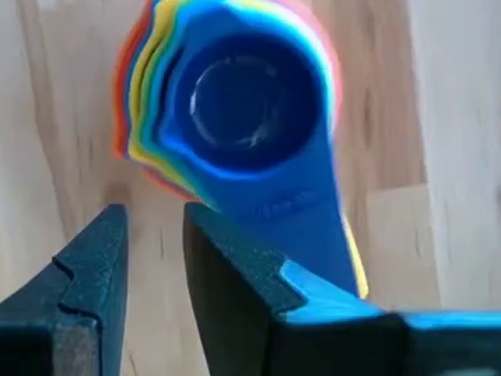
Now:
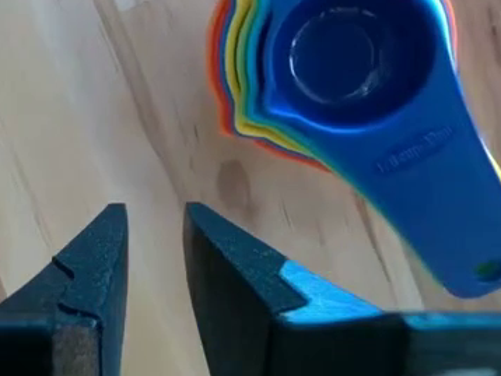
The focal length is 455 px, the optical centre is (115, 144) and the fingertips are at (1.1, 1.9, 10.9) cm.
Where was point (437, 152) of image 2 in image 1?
[304, 210]
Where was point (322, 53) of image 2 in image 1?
[222, 97]
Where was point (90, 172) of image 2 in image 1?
out of view
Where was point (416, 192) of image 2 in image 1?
[282, 242]
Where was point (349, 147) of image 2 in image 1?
[230, 191]
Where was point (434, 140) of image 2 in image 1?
[303, 199]
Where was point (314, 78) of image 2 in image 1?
[210, 119]
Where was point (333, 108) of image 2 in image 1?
[223, 151]
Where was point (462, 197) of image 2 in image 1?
[316, 255]
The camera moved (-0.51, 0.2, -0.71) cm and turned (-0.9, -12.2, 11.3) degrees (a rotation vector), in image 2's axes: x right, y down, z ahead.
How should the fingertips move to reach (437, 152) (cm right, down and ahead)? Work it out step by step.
Same point in image 1: (304, 210)
Lens distortion: small
Corrected for the turn = (304, 210) rotated by (0.9, 12.2, -11.3) degrees = (440, 157)
Disparity in y = 157 - 152 = 5 px, too small to triangulate
Depth by eye ~ 15.0 cm
Right of the camera = (x - centre x) * depth / focal length = (437 - 115) * 15.0 / 455 = 10.6 cm
Down from the camera = (y - centre y) * depth / focal length = (152 - 144) * 15.0 / 455 = 0.3 cm
From the fingertips = (right, down, depth) - fingertips = (10.6, 0.3, 15.0) - (1.1, 1.9, 10.9) = (9.5, -1.6, 4.1) cm
Between the fingers? no
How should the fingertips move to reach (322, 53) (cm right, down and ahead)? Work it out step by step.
Same point in image 1: (222, 97)
Lens distortion: small
Corrected for the turn = (222, 97) rotated by (0.9, 12.2, -11.3) degrees = (318, 54)
Disparity in x = 318 - 322 = -4 px, too small to triangulate
Depth by eye ~ 16.1 cm
Right of the camera = (x - centre x) * depth / focal length = (322 - 115) * 16.1 / 455 = 7.3 cm
Down from the camera = (y - centre y) * depth / focal length = (53 - 144) * 16.1 / 455 = -3.2 cm
From the fingertips = (right, down, depth) - fingertips = (7.3, -3.2, 16.1) - (1.1, 1.9, 10.9) = (6.2, -5.1, 5.2) cm
Between the fingers? no
